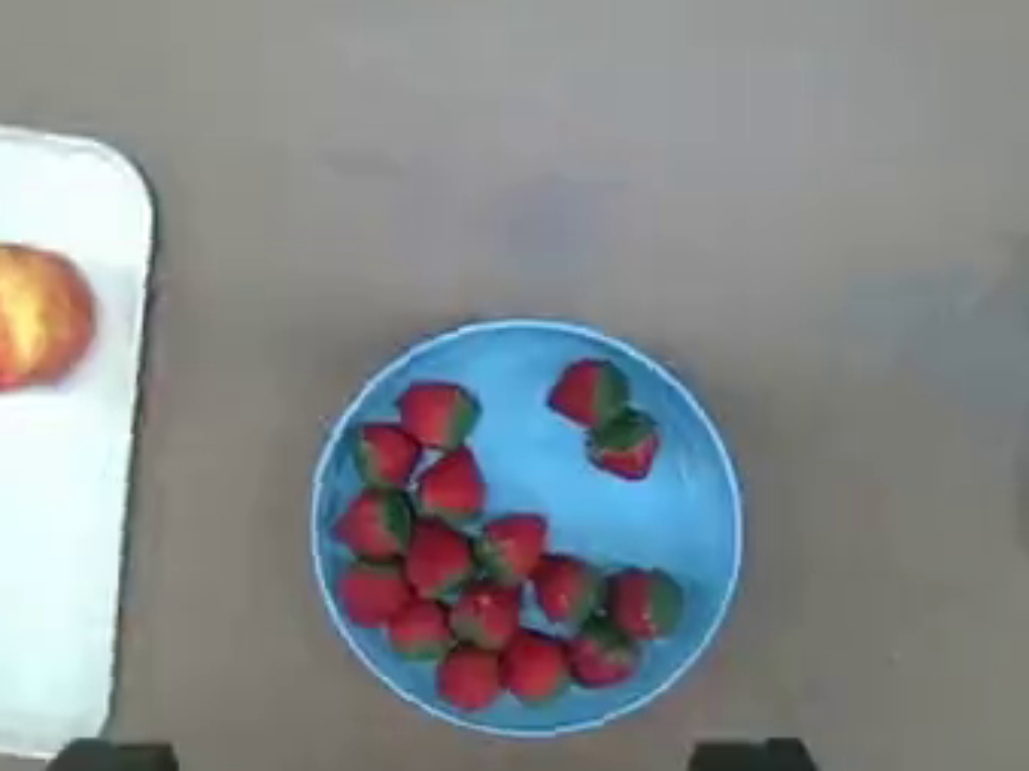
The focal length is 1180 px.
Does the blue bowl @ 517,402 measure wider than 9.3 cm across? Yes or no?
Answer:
Yes
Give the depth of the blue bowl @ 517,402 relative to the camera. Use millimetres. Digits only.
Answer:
551
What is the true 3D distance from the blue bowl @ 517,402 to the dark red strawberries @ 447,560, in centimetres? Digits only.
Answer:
8.0
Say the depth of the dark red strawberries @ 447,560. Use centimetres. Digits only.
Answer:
53.9
